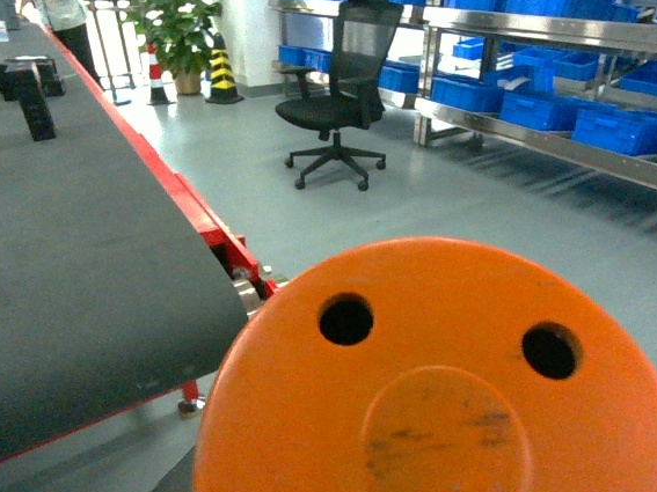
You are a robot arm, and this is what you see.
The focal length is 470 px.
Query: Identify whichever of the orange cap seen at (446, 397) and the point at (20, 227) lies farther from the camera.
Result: The point at (20, 227)
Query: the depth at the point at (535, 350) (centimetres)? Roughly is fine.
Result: 8 cm
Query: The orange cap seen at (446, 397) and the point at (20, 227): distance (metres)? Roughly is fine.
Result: 0.70 m
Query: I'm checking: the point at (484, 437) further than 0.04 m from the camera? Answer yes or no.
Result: Yes
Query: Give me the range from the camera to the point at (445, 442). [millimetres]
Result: 67 mm
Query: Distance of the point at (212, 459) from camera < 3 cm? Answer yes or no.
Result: No
